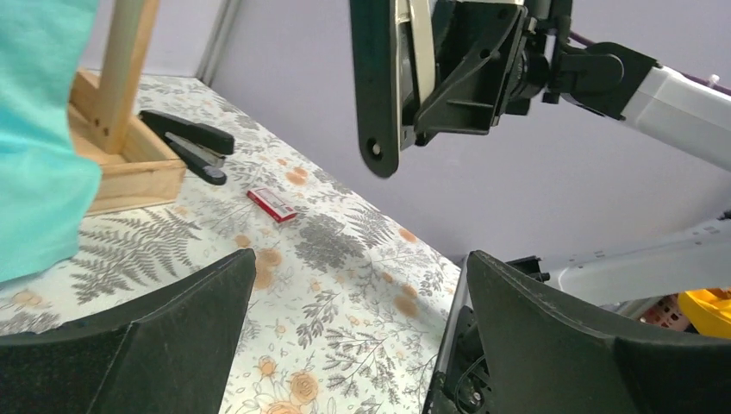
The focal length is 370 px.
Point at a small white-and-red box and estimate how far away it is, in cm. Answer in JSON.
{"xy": [272, 204], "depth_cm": 54.5}
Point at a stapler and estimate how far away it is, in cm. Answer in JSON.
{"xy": [202, 144], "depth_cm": 51.4}
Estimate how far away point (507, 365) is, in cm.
10.8
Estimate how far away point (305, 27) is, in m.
0.773
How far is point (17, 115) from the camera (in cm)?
34.2
